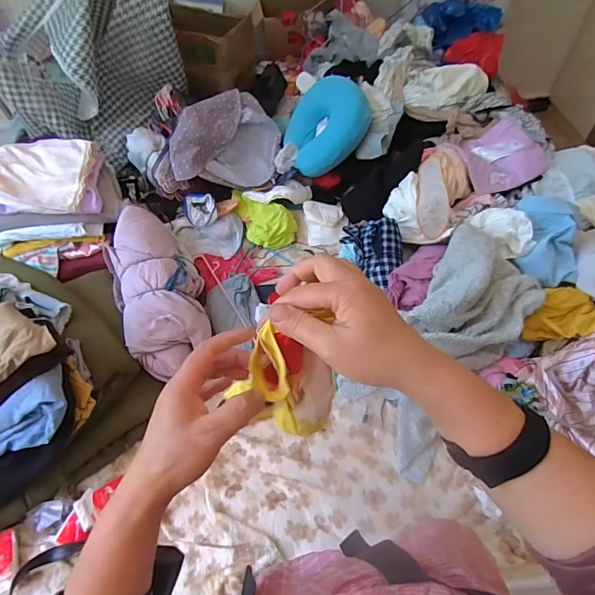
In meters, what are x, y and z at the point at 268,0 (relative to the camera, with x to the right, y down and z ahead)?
(-0.107, -1.085, 1.495)

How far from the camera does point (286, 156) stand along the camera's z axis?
4.016 ft

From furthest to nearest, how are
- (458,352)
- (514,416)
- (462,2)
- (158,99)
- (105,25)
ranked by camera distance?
(462,2) > (158,99) > (105,25) > (458,352) > (514,416)

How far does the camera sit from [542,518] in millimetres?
289

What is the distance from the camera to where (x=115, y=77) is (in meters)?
1.143

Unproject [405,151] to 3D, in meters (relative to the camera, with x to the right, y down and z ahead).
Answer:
(0.317, -0.427, 1.200)

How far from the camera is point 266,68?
55.70 inches

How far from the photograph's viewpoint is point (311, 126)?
121.3 centimetres

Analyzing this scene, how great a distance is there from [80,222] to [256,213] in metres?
0.455

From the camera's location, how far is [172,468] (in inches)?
12.09

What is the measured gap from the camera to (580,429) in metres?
0.786

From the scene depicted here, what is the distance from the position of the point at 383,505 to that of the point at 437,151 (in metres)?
0.880

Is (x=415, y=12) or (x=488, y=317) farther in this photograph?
(x=415, y=12)

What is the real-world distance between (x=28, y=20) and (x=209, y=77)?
1.603ft

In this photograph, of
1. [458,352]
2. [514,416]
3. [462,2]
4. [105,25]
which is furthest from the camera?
[462,2]

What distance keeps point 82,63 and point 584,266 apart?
51.16 inches

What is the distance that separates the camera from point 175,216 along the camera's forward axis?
1.156 meters

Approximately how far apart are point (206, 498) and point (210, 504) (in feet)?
0.041

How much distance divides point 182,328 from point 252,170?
63.2 cm

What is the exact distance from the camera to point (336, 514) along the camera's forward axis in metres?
0.782

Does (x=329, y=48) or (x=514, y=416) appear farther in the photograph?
(x=329, y=48)

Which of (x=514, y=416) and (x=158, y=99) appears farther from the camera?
(x=158, y=99)

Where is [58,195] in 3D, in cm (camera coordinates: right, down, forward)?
(-59.3, -25.2, 101.4)
